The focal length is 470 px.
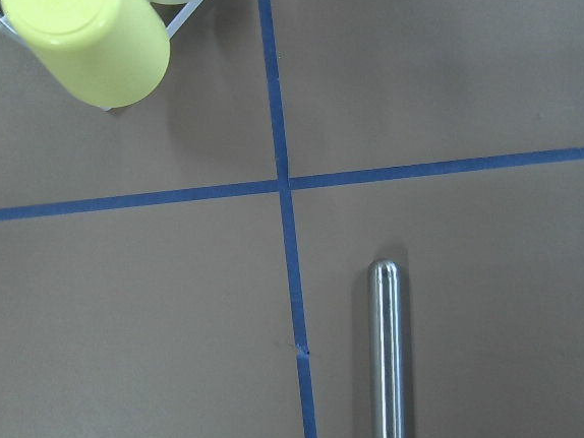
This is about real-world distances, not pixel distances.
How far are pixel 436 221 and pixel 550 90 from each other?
13.5 cm

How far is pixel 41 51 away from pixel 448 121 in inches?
11.30

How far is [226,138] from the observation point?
0.376 m

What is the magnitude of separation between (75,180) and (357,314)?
0.250 meters

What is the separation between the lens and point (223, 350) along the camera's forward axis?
0.378 metres

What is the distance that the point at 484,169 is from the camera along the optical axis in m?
0.378

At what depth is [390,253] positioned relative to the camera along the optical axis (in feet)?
1.242

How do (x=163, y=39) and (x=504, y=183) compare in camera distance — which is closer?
(x=163, y=39)

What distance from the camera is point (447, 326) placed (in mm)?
379

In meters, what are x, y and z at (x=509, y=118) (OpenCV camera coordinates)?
(0.171, -0.079, 0.377)

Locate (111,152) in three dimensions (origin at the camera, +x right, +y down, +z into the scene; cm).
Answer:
(-14.4, -5.3, 37.5)

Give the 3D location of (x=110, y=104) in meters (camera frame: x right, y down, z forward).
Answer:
(-0.112, -0.071, 0.289)

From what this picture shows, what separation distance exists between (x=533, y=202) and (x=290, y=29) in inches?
9.27

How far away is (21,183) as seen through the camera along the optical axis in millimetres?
375

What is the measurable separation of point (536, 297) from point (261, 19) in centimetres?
30.9

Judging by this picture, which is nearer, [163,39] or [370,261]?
[163,39]

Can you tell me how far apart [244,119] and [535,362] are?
30.2 centimetres

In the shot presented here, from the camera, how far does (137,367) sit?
0.378 m

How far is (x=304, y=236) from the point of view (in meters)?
0.378

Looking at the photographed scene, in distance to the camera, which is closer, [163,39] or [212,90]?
[163,39]

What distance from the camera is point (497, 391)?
380 millimetres
